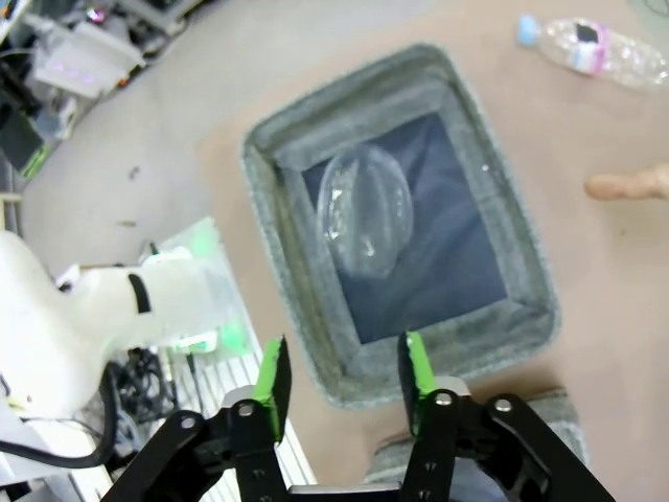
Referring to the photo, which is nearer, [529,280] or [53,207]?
[529,280]

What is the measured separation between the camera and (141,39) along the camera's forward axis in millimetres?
1740

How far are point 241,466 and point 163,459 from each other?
21 mm

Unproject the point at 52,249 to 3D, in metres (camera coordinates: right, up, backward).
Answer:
(-1.875, 0.066, -2.081)

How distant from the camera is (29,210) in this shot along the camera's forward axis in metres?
2.211

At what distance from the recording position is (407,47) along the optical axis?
293 mm

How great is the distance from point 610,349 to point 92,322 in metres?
0.575

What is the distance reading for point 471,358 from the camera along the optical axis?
0.323m

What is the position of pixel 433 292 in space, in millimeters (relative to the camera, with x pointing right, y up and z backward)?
(101, -33, -372)

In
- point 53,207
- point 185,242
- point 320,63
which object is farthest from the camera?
point 53,207

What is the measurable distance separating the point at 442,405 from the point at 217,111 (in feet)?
5.529

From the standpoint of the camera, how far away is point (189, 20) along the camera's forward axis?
1649 millimetres

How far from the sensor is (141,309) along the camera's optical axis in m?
0.451

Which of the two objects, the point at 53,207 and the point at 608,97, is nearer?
the point at 608,97

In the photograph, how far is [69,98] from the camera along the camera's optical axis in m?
1.949

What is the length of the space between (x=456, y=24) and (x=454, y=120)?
0.129 metres

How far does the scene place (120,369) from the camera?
0.694 metres

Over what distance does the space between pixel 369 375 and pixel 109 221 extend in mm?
1927

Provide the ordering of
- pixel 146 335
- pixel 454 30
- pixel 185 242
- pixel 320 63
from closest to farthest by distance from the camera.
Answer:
pixel 454 30
pixel 320 63
pixel 146 335
pixel 185 242

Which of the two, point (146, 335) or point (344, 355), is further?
point (146, 335)

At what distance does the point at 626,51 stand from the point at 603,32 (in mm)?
32

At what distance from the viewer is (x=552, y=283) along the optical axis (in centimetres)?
26.2

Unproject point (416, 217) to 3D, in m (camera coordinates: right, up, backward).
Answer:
(0.085, 0.043, -0.378)
